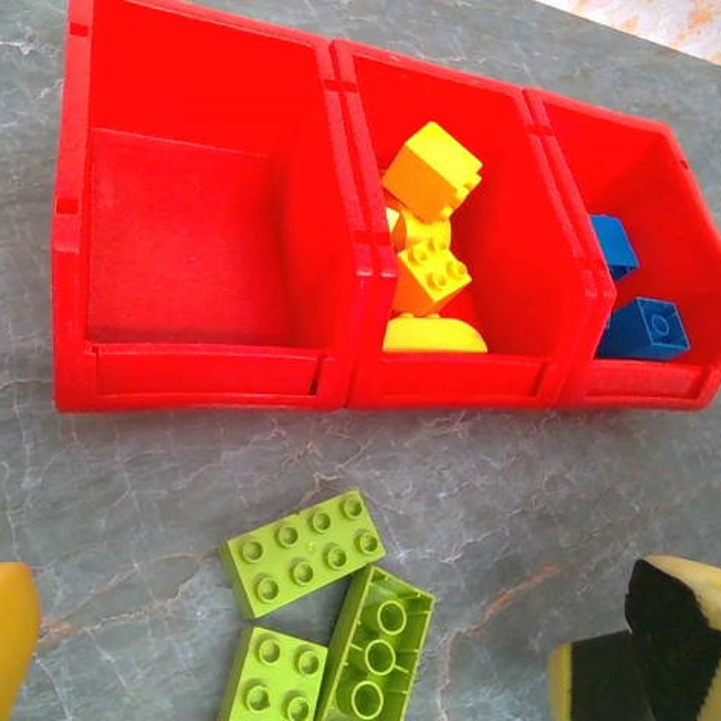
If every pixel's y were replaced by height minus y, which side would the blue brick near [619, 252] land on, right or left?
Right.
A shout from the camera bounces off each object. Which of the lime green lego near [278, 668] or the blue brick near [619, 252] sends its echo back slower?
The blue brick.
Suppose someone stood far beyond both objects, looking straight back toward the camera. Which would be farther from them, the green brick near [289, 558] or the blue brick near [619, 252]?
The green brick.
With columns numbered from the left edge, is the column shift that would bring the blue brick near [619, 252] to the centre positive or negative?
Negative.
